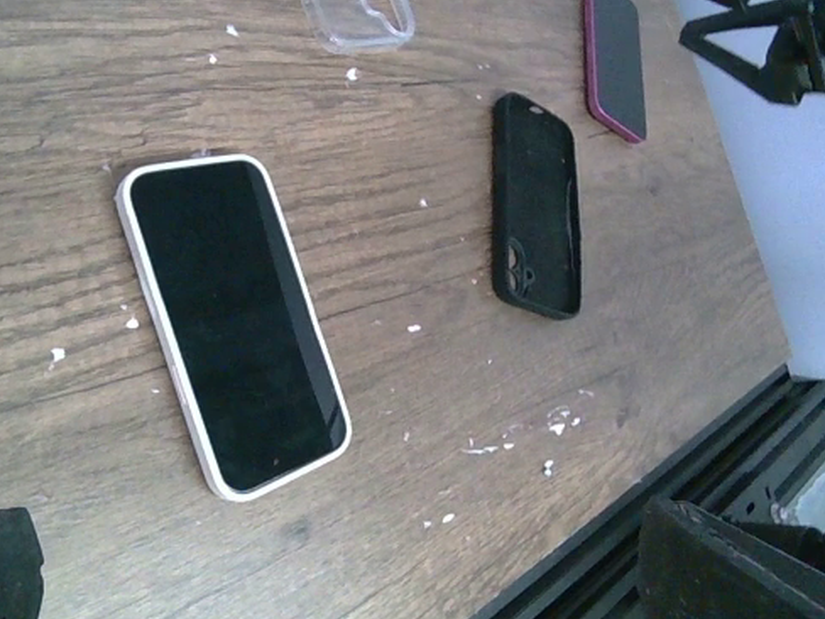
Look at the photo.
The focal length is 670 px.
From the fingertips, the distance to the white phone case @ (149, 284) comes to 20 centimetres.
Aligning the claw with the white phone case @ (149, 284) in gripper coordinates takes 8 centimetres to the left and 4 centimetres down.
